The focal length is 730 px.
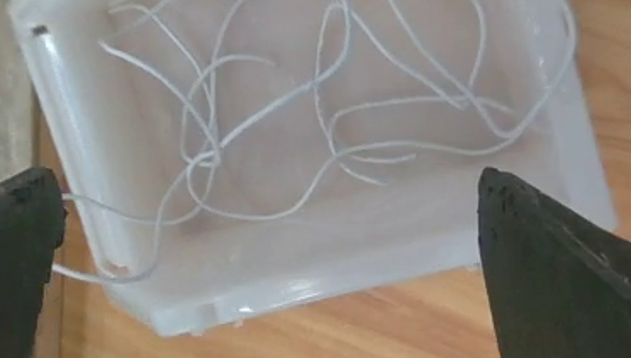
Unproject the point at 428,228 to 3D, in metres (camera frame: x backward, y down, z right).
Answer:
(-0.221, 0.014, 0.033)

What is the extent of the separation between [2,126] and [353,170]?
140mm

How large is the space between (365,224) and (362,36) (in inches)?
3.23

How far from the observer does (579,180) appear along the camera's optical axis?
0.675ft

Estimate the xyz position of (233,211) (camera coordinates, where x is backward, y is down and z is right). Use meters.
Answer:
(-0.295, 0.012, -0.033)

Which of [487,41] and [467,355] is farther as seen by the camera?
[467,355]

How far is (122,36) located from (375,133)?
0.352ft

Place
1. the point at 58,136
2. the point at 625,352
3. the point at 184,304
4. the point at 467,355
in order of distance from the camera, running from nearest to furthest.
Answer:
the point at 625,352 → the point at 184,304 → the point at 58,136 → the point at 467,355

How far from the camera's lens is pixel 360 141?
11.26 inches

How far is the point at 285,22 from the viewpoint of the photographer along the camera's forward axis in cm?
27.8

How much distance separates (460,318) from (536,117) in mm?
120

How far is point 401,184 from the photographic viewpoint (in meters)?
0.29

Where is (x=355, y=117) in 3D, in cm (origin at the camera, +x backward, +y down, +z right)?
(-28.4, -2.4, 1.5)

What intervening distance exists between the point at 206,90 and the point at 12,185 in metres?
0.16

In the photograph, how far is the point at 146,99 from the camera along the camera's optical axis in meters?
0.29

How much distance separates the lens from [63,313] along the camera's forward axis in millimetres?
325

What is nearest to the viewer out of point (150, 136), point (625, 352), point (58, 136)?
point (625, 352)

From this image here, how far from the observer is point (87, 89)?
25.6 centimetres

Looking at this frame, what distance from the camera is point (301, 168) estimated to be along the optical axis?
0.29 metres

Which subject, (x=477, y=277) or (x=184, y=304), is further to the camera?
(x=477, y=277)

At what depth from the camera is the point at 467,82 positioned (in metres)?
0.28

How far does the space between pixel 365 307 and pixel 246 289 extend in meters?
0.09

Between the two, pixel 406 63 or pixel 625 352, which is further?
pixel 406 63
